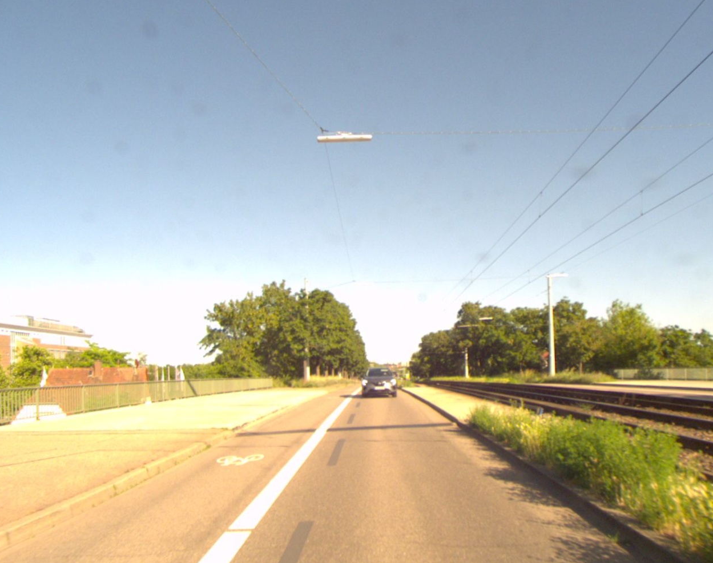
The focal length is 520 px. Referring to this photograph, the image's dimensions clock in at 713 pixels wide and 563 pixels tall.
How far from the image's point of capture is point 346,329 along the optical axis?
64099 millimetres

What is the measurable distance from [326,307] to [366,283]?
68.2ft

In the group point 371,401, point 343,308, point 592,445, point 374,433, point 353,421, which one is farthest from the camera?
point 343,308

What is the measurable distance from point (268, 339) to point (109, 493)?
51.9 m

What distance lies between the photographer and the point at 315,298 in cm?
6268

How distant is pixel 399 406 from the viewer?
2007cm

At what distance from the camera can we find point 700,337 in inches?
1859

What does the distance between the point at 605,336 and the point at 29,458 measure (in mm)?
54840

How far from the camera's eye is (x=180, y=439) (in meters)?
11.4

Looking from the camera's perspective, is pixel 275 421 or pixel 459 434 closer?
pixel 459 434

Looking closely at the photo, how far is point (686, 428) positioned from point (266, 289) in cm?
5525

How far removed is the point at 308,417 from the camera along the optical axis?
17004 millimetres

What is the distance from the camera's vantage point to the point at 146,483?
7597 millimetres

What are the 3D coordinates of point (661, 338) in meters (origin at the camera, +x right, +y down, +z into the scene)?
(28.18, 5.22, 46.70)

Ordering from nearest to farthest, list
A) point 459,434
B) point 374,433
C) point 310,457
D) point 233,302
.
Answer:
point 310,457
point 459,434
point 374,433
point 233,302

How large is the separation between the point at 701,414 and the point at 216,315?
163 feet

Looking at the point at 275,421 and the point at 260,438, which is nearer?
the point at 260,438

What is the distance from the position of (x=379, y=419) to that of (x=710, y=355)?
36099mm

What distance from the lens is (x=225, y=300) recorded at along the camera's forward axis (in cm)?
5505

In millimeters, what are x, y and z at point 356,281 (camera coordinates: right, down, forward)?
(122, 121, 39633)

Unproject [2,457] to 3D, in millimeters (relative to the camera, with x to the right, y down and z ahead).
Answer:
(-6407, 3187, 9233)

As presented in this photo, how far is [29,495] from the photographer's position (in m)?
6.48

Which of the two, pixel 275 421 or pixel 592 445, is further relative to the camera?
pixel 275 421
